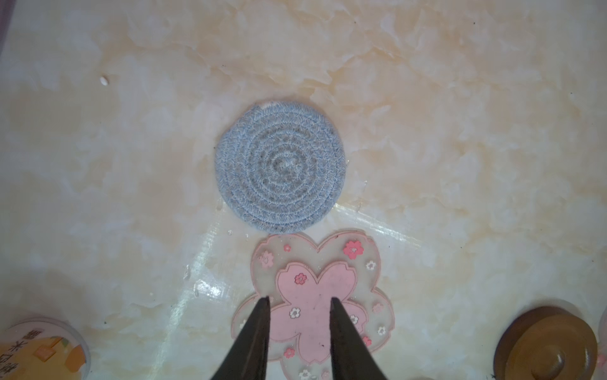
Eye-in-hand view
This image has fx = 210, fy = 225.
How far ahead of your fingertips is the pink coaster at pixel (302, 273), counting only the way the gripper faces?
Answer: roughly 0.078 m
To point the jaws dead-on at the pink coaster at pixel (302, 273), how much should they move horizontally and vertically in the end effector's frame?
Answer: right: 0.002 m; down: 0.067 m
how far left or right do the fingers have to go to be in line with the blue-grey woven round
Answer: left: 0.017 m
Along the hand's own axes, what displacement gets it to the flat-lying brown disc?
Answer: right: 0.256 m; down: 0.148 m; forward: 0.063 m
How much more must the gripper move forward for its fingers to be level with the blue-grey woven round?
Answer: roughly 0.109 m
